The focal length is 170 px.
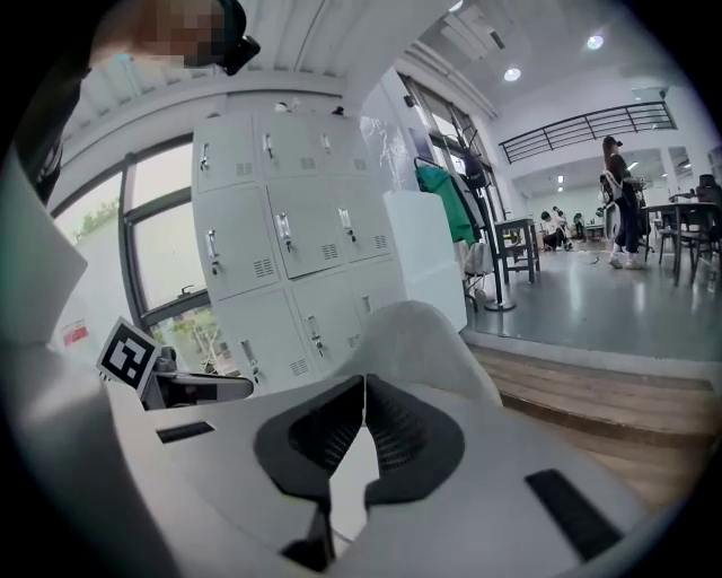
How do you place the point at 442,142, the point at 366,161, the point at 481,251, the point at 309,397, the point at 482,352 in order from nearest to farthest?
the point at 309,397
the point at 366,161
the point at 482,352
the point at 481,251
the point at 442,142

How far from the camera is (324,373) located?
761 millimetres

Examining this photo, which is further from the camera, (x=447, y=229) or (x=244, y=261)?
(x=447, y=229)

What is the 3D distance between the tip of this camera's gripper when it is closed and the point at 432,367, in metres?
0.439

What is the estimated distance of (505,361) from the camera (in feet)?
2.743

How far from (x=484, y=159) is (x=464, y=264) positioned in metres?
3.859

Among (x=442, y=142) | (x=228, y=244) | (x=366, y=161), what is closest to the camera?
(x=228, y=244)

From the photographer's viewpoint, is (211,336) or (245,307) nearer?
(245,307)

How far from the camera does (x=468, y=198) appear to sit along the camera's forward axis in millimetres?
1370

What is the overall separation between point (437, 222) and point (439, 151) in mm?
2521

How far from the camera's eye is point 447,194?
135.2cm

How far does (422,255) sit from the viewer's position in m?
0.970

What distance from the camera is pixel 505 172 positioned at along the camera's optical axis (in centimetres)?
328.1

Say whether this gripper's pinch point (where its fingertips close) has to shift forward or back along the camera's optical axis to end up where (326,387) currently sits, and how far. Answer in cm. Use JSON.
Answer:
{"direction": "back", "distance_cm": 2.0}

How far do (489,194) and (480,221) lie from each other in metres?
3.167

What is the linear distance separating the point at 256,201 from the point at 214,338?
1.082 metres

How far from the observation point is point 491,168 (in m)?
3.524

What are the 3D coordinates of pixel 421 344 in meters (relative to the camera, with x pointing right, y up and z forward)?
(0.167, -0.157, 0.481)

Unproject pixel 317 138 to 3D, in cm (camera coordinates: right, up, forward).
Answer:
(-24.7, 80.0, 69.3)

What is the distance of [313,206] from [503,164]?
223.60 inches

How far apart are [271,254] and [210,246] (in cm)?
24.9

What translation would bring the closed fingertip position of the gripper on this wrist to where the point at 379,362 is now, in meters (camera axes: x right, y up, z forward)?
(0.056, -0.185, 0.441)

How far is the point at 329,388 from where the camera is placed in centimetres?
8.5

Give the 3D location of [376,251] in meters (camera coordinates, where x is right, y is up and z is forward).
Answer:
(0.059, 0.214, 0.881)

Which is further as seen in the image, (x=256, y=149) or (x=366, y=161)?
(x=366, y=161)

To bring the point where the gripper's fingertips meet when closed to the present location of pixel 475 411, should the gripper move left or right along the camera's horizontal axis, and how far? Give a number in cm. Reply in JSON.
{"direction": "right", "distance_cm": 5.4}

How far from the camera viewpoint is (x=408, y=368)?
51.4 cm
